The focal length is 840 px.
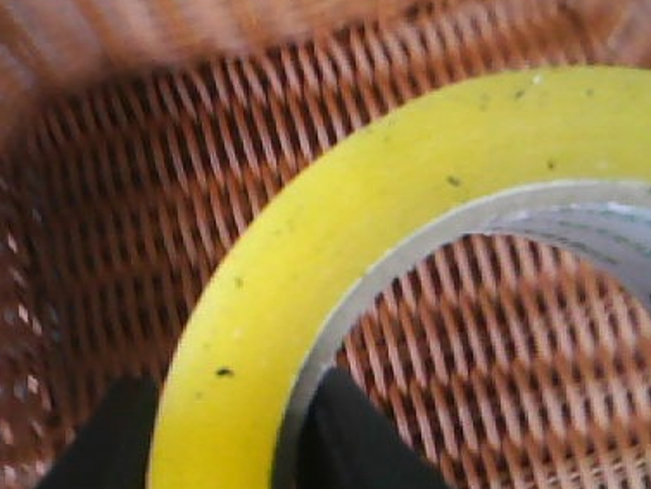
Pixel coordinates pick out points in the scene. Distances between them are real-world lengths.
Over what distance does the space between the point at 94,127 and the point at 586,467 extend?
0.549ft

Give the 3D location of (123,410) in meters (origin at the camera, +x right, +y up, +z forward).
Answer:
(-0.024, -0.019, 0.099)

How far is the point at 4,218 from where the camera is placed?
0.243 metres

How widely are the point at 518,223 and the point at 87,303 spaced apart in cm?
16.2

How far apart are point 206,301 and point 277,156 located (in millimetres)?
155

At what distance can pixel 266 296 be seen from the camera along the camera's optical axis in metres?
0.095

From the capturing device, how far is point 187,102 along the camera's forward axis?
25.4 centimetres

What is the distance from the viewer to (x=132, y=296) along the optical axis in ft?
0.792

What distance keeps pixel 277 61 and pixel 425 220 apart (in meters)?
0.170

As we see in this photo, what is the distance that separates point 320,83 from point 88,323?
9.9cm

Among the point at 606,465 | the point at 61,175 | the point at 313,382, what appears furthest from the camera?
the point at 61,175

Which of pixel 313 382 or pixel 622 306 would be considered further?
pixel 622 306

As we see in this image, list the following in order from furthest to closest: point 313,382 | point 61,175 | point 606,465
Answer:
point 61,175, point 606,465, point 313,382

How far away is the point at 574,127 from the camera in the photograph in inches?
3.88

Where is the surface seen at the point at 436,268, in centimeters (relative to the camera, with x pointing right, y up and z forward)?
(3.0, -0.7, 23.9)

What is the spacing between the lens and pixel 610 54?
24.5 cm

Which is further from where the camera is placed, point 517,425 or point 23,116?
point 23,116

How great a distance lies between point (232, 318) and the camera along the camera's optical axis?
94 millimetres

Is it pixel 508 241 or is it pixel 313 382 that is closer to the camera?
pixel 313 382

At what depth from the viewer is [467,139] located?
0.320ft

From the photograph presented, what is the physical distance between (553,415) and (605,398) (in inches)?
0.55

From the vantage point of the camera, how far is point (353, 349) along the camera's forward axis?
0.766 ft

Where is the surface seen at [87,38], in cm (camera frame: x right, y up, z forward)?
(-7.3, 6.3, 25.2)
